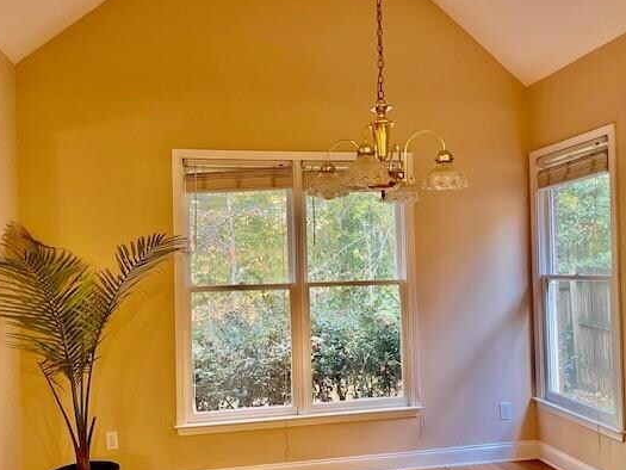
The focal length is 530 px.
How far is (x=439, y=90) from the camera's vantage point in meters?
3.79

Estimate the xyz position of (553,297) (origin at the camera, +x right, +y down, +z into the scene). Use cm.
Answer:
(168, 44, 367)

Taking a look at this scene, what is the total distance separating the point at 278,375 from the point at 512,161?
226 centimetres

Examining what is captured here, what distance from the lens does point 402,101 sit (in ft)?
12.3

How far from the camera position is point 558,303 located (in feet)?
11.9

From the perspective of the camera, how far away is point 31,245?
10.3 ft

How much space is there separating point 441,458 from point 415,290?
1.19 meters

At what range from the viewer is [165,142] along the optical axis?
339cm

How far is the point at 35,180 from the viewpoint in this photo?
3.24 metres

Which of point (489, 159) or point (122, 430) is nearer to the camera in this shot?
point (122, 430)

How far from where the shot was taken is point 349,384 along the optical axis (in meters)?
3.63

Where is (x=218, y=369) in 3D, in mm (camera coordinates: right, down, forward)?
(-623, 888, 3454)

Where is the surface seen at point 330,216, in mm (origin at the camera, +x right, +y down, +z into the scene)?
(123, -125, 3619)

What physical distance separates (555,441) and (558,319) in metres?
0.85

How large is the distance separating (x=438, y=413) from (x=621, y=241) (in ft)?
5.36

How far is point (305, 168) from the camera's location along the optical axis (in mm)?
3577

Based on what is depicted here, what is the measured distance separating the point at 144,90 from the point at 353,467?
9.30ft

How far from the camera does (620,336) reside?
302 centimetres

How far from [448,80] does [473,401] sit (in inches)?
90.3
